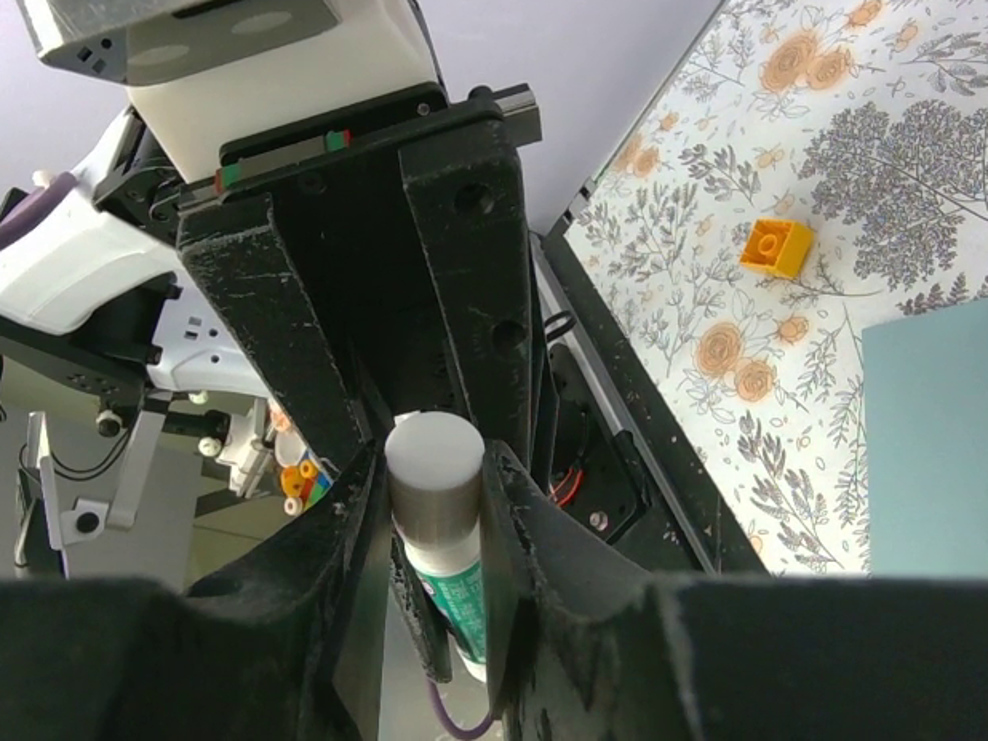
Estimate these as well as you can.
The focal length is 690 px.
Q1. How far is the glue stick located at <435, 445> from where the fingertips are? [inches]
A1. ~0.6 in.

